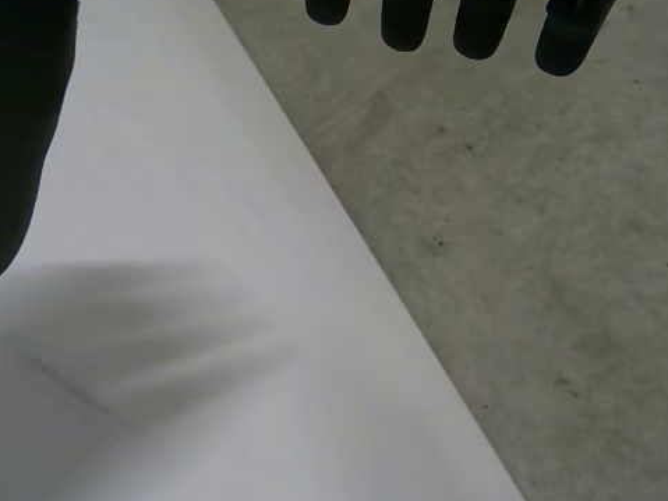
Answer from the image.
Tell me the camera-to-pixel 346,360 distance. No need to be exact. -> 17 inches
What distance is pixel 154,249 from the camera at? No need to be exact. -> 12 inches
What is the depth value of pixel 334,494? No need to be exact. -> 12 inches
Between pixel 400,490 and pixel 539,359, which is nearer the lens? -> Pixel 400,490
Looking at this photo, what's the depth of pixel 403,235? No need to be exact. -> 27 inches
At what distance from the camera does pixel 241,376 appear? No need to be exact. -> 12 inches
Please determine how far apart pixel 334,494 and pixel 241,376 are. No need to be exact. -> 3 inches
